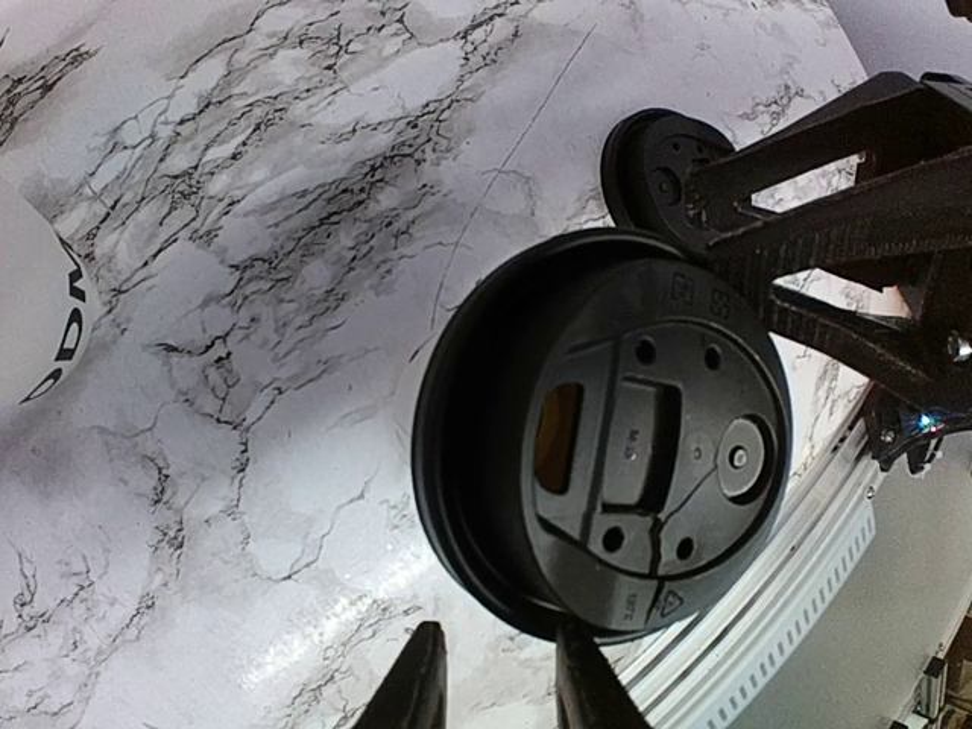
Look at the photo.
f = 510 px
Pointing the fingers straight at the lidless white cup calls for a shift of 5.0 in left and 2.4 in up.
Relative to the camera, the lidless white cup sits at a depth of 4.2 in.
